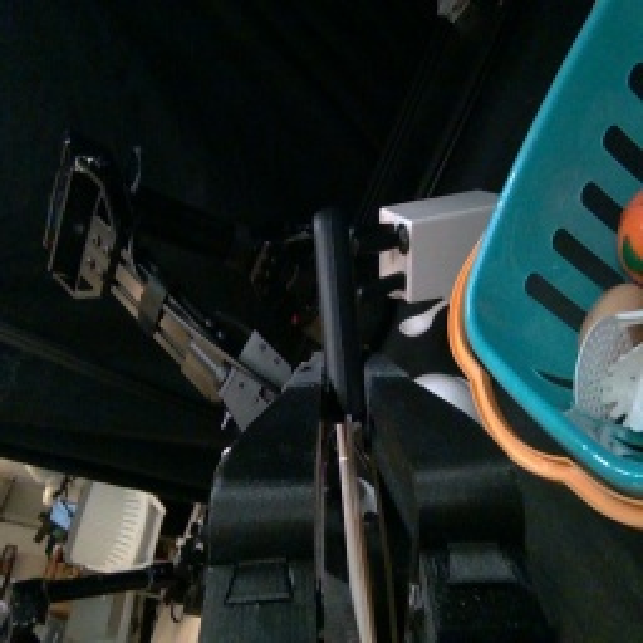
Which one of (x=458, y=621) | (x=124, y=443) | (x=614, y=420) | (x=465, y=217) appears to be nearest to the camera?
(x=458, y=621)

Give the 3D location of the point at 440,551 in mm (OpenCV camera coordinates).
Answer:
(21, 31, 70)

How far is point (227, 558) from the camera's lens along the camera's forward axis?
7.0 cm

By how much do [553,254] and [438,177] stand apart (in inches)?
11.91

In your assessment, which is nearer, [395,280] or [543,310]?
[543,310]

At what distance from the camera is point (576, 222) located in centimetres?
29.4

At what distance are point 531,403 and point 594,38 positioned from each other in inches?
7.80

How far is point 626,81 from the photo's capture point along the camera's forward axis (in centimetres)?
27.6

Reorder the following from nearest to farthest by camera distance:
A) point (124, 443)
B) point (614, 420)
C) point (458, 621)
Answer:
point (458, 621)
point (614, 420)
point (124, 443)

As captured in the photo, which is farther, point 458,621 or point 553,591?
point 553,591

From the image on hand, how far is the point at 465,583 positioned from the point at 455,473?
14 millimetres

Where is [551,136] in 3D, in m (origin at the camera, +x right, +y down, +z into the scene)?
(0.164, -0.099, 0.282)

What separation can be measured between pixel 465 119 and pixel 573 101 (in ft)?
0.979

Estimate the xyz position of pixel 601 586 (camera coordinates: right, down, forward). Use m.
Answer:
(0.195, 0.141, 0.274)

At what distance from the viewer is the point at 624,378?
25.6 cm

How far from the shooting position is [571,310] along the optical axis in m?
0.305

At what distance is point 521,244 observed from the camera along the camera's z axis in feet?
0.963

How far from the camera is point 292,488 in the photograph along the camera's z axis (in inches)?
2.82

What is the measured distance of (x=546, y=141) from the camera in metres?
0.282

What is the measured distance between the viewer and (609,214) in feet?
0.964

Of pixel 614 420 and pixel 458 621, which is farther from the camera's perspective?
pixel 614 420

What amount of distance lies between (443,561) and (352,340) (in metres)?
0.052
